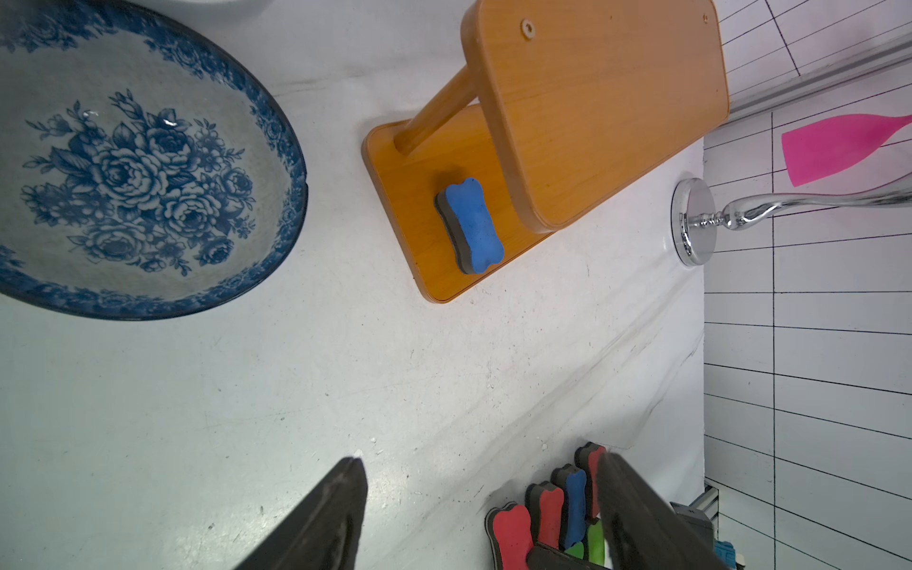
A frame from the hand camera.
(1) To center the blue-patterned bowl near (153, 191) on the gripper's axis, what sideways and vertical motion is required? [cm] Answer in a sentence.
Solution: In the gripper's frame, pointing the fingers straight at the blue-patterned bowl near (153, 191) calls for a shift of 16.4 centimeters left and 5.5 centimeters up.
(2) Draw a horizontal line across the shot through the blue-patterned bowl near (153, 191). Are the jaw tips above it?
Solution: No.
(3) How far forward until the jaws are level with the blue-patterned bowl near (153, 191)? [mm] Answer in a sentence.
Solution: In the gripper's forward direction, the gap from the tips to the blue-patterned bowl near (153, 191) measures 105 millimeters.
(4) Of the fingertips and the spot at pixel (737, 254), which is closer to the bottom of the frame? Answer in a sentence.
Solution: The fingertips are nearer the bottom of the frame than the spot at pixel (737, 254).
